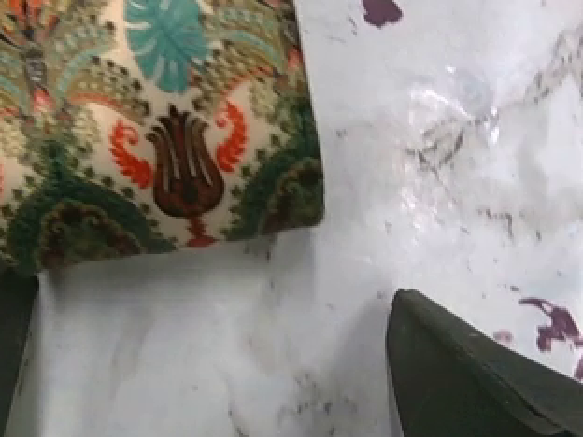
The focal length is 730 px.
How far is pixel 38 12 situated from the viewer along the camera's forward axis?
11.2 centimetres

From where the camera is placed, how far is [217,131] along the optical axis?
11.4 cm

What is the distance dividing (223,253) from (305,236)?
18 millimetres

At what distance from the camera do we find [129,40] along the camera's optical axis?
11.1 cm

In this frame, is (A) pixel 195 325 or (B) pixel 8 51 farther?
(A) pixel 195 325

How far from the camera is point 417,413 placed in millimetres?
132

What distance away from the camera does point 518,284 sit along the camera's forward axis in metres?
0.16

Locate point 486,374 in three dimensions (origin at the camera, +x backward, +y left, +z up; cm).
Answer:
(-10.4, -2.7, -2.2)

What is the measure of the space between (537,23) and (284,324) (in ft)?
0.29

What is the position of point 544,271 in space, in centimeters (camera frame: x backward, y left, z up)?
(-16.1, -5.4, -1.1)

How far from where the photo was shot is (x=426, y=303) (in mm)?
139

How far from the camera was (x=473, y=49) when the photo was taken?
0.541 ft

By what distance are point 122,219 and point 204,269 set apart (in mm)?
37

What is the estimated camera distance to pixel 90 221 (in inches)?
4.66

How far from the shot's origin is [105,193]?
4.55 inches

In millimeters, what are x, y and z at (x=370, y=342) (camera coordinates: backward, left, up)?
(-155, -16, -26)

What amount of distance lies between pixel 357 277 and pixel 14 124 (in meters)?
0.08

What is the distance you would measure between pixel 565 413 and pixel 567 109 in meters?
0.10

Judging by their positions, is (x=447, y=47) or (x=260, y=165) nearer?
(x=260, y=165)

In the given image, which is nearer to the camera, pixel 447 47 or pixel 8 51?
pixel 8 51

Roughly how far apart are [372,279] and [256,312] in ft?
0.08
